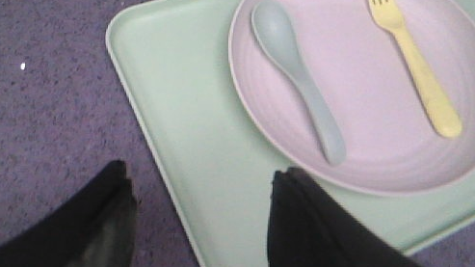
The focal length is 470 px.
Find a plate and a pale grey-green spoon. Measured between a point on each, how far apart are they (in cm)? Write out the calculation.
Plate: pixel (367, 71), depth ≈ 40.4 cm
Pale grey-green spoon: pixel (300, 76), depth ≈ 37.5 cm
Difference across the image ≈ 6.3 cm
Depth difference = 40.4 - 37.5 = 2.9 cm
Total distance = sqrt(difference across the image^2 + depth difference^2) = sqrt(6.3^2 + 2.9^2) = 6.9 cm
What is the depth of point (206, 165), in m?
0.347
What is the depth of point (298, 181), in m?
0.107
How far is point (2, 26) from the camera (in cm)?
38.4
